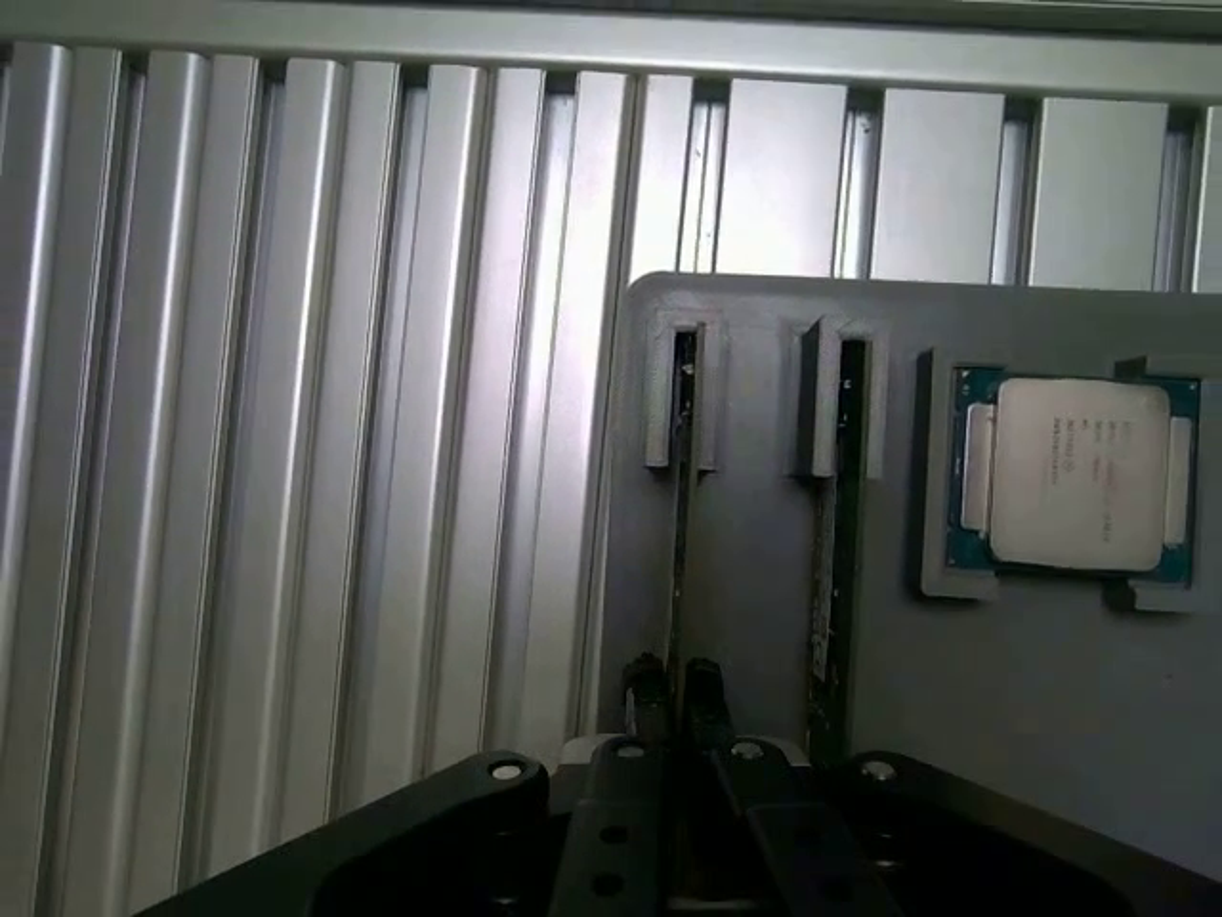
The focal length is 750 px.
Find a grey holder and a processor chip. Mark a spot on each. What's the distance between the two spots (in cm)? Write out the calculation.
Grey holder: at (755, 612), depth ≈ 18.7 cm
Processor chip: at (1074, 474), depth ≈ 16.9 cm
Difference in the image plane ≈ 7.7 cm
Depth difference = 18.7 - 16.9 = 1.8 cm
Distance = √(difference in the image plane² + depth difference²) = √(7.7² + 1.8²) = 7.9 cm
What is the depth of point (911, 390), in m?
0.184
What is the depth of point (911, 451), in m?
0.184
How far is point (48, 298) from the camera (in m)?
0.209
